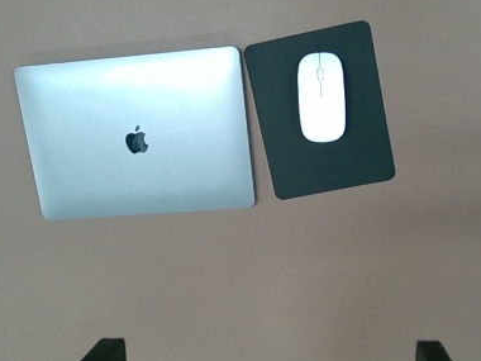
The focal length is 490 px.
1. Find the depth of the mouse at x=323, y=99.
62.3 cm
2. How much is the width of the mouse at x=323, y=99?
5.9 cm
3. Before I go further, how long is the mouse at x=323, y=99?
11.3 cm
